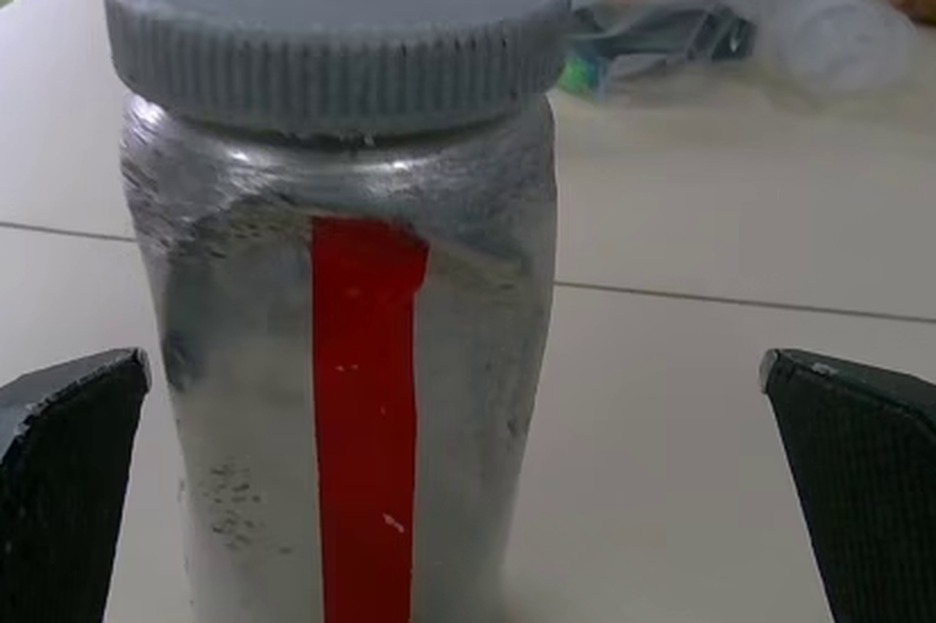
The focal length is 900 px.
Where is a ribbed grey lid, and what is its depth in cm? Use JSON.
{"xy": [343, 32], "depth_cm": 7.7}
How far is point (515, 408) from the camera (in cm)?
11.2
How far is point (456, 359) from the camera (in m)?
0.098
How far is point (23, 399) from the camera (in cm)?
7.9
